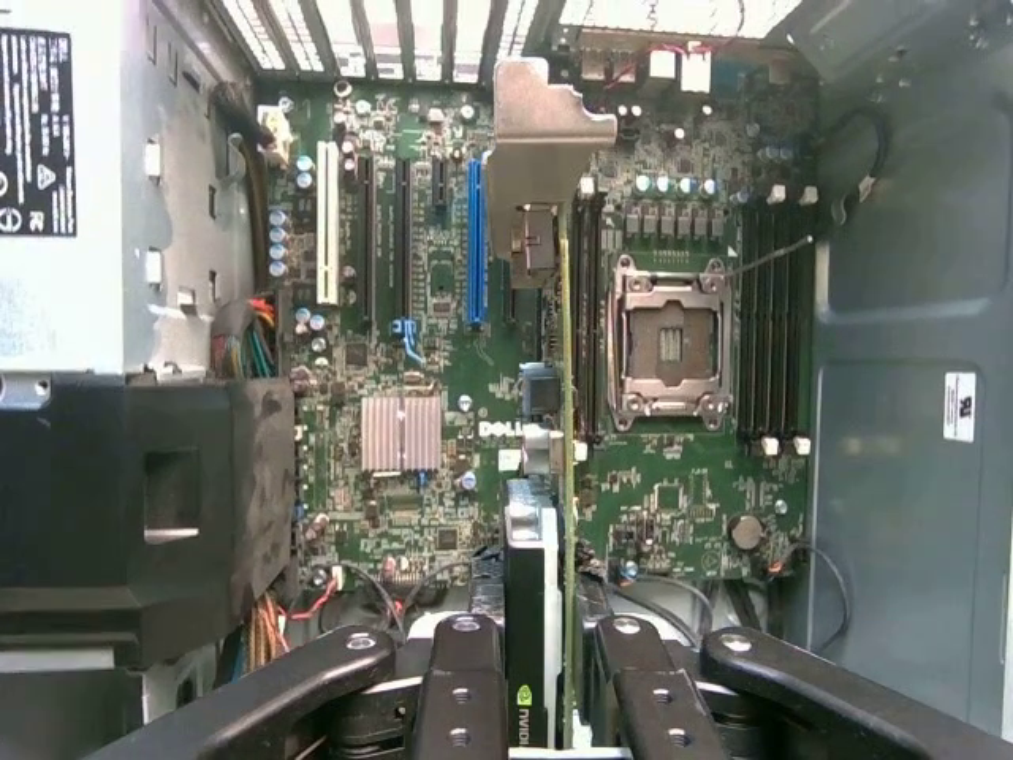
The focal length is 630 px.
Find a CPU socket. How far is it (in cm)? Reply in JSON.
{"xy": [670, 317], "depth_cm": 36.8}
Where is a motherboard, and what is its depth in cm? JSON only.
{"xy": [420, 360], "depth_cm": 34.7}
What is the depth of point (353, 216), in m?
0.347
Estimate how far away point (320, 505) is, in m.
0.353
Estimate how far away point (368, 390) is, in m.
0.353
